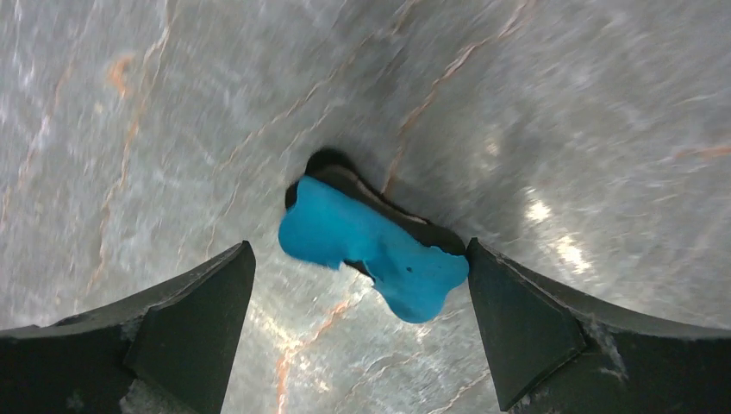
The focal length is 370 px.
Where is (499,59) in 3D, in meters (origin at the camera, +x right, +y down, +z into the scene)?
(0.050, -0.054, 0.135)

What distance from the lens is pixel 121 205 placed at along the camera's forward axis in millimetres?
188

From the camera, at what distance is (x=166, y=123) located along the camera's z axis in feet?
0.56

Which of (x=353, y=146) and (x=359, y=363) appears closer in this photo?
(x=353, y=146)

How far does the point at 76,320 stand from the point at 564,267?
160mm

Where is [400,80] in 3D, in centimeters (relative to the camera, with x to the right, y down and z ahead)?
(1.4, -4.9, 14.4)

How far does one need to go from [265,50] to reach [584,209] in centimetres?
14.1

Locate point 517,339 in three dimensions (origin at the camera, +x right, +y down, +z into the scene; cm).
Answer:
(4.2, 3.5, 10.0)

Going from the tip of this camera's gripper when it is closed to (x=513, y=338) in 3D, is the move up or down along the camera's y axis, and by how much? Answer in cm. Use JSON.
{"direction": "down", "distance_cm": 1.9}

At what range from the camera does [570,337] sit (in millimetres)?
75

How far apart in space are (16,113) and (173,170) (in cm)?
8.9

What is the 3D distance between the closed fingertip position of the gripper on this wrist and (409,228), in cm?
2.2

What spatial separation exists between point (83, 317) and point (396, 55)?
0.13 meters

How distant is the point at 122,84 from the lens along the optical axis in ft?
0.55

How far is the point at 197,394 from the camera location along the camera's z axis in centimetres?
9.9

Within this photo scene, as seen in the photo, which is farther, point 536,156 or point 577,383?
point 536,156

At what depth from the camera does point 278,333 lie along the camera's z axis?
19.0 centimetres

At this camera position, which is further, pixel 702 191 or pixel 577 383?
pixel 702 191

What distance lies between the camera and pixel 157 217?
18.5 cm

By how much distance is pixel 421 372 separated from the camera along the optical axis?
0.588 ft

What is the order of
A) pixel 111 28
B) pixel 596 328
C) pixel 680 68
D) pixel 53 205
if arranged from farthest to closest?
pixel 53 205, pixel 111 28, pixel 680 68, pixel 596 328

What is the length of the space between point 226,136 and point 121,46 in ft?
0.20

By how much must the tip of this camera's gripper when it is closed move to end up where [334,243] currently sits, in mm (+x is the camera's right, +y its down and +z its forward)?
(-10, -3, -6)

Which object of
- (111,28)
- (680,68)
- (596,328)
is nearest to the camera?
(596,328)

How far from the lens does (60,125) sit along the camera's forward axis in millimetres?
181

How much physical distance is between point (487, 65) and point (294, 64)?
0.07m

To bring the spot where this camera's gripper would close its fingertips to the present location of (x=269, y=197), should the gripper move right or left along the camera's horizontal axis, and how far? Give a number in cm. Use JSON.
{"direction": "left", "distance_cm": 4.1}
